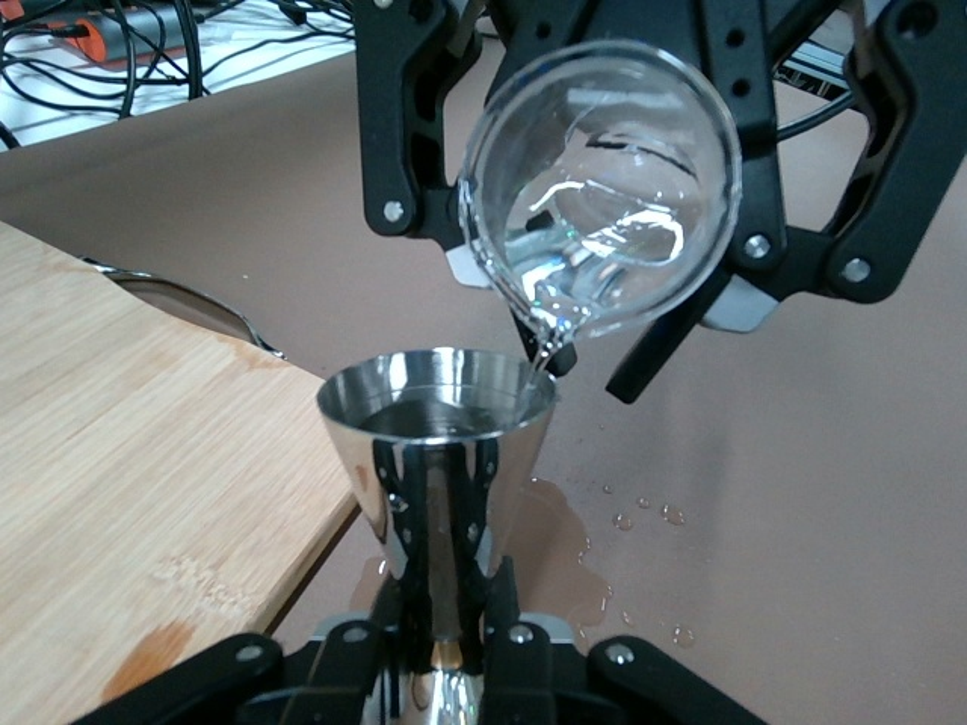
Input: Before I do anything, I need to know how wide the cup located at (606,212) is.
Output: 59 millimetres
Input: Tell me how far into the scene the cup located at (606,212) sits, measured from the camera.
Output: 129 millimetres
